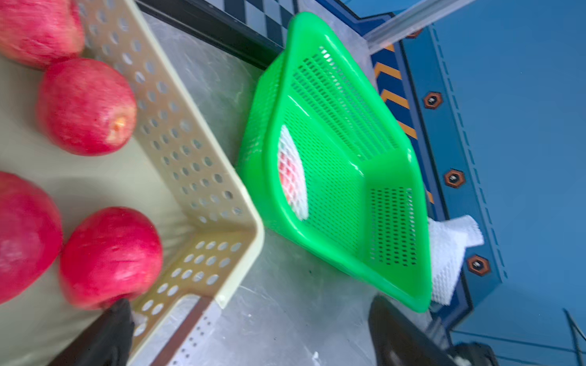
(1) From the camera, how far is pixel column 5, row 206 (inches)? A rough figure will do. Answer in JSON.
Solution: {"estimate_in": 4}
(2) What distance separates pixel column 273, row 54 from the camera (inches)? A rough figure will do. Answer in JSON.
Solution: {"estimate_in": 14}
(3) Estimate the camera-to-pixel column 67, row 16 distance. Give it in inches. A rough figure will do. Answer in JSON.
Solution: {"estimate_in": 6}
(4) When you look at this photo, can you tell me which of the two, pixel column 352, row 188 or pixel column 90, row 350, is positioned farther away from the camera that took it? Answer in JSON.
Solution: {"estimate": "pixel column 352, row 188"}
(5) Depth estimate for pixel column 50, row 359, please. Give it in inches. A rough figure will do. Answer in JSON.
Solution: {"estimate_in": 6}
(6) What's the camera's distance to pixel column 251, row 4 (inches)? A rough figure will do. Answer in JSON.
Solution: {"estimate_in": 13}
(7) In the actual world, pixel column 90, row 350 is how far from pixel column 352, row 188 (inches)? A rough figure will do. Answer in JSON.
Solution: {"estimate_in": 19}
